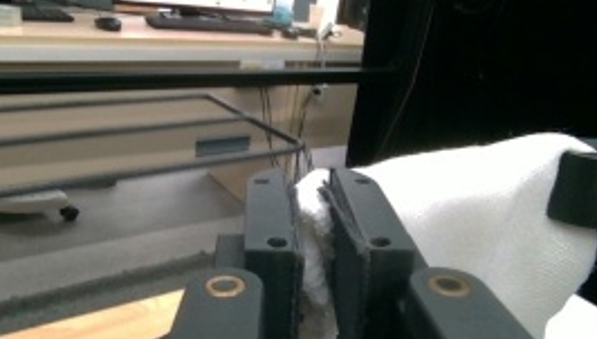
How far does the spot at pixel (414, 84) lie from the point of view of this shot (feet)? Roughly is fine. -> roughly 5 ft
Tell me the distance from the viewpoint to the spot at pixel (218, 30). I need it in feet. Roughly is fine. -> roughly 5 ft
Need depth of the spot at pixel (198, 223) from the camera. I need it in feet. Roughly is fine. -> roughly 6 ft
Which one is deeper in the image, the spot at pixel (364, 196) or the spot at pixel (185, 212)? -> the spot at pixel (185, 212)
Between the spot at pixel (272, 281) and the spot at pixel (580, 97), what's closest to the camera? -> the spot at pixel (272, 281)
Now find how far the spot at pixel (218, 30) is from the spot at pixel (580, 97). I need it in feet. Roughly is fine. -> roughly 4 ft
